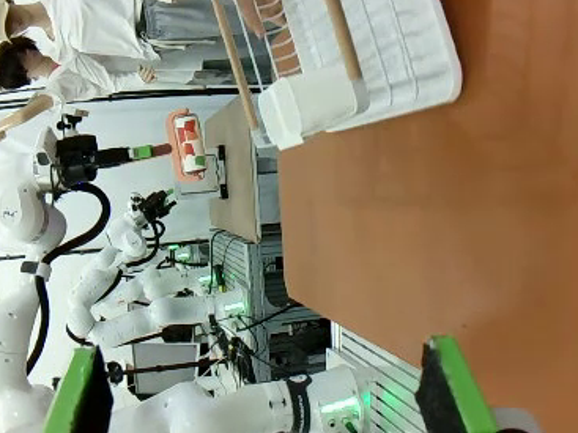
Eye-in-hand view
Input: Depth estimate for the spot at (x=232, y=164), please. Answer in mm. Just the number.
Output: 2515
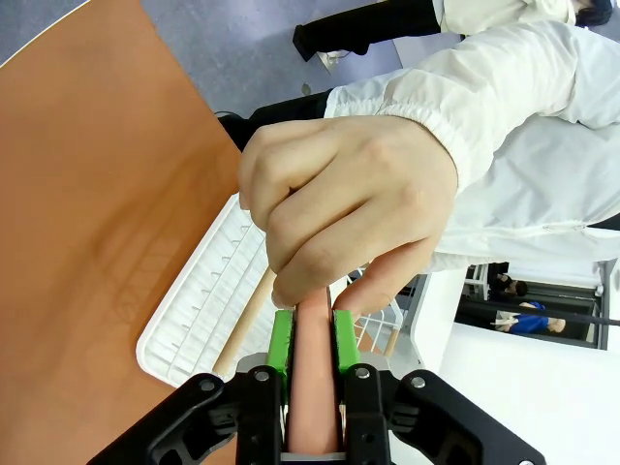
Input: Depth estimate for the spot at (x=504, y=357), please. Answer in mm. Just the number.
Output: 1453
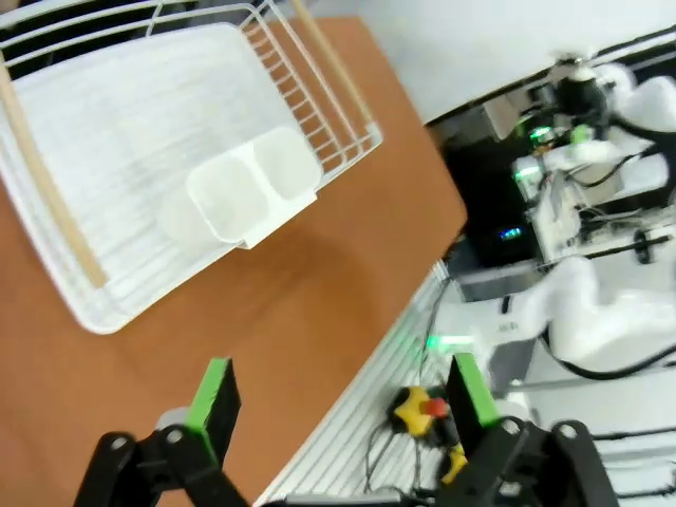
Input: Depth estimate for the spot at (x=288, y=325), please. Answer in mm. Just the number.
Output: 514
